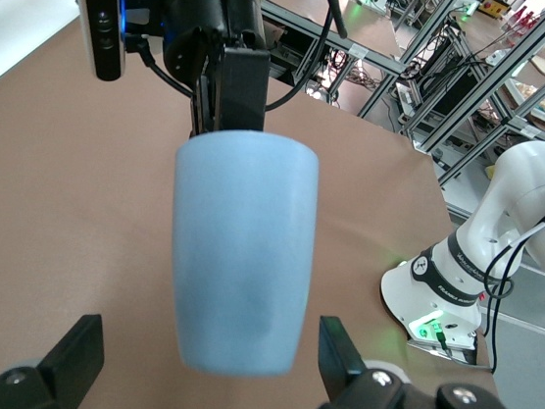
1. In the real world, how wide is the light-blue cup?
9 cm.
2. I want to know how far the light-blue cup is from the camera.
23 cm.
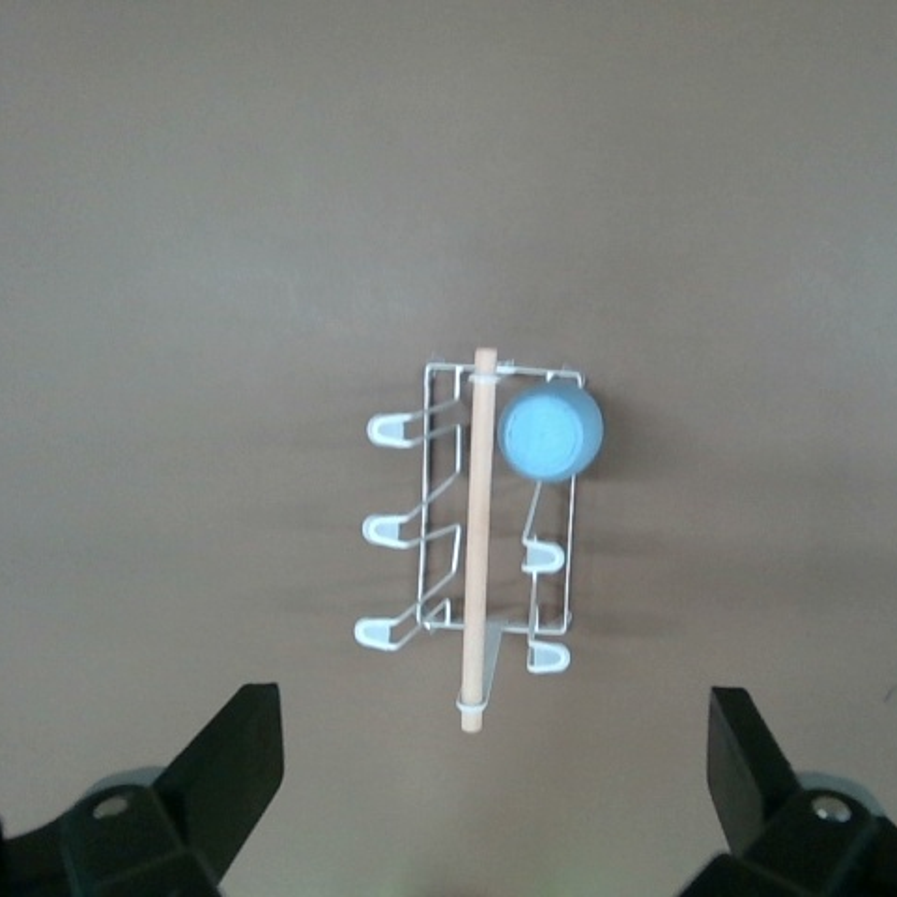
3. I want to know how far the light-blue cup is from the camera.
47 cm.
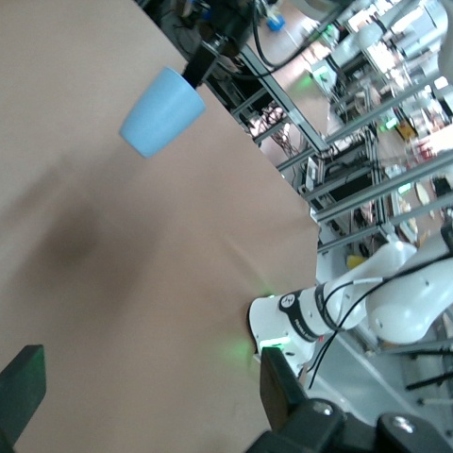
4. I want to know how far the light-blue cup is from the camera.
48 cm.
